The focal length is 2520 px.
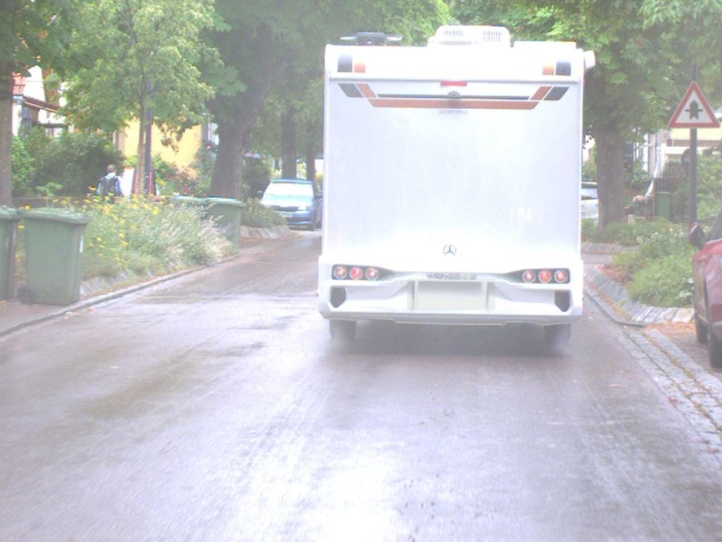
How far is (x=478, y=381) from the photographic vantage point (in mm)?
20973

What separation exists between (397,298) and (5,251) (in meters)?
8.69

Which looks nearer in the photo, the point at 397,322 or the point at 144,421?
the point at 144,421

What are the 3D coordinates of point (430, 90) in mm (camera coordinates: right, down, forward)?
(581, -1487, 20872)

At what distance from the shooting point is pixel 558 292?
20.8m

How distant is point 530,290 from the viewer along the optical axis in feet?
68.3

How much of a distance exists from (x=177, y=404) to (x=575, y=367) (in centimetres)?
475

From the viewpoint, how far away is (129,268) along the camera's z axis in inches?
1292

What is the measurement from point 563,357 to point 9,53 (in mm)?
12199

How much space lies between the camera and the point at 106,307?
94.0ft

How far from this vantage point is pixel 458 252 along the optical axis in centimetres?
2092

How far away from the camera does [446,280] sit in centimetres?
2088

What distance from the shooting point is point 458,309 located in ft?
68.4

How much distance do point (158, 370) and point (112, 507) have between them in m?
8.06

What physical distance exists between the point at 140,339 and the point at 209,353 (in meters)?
2.00

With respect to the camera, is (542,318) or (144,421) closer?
(144,421)

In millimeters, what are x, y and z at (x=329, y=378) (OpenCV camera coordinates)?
(-238, 803, 19104)

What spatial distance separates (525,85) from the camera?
68.5ft

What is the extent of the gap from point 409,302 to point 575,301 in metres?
1.38

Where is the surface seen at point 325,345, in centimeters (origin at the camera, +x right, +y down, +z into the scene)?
(-31, 65, 2240)
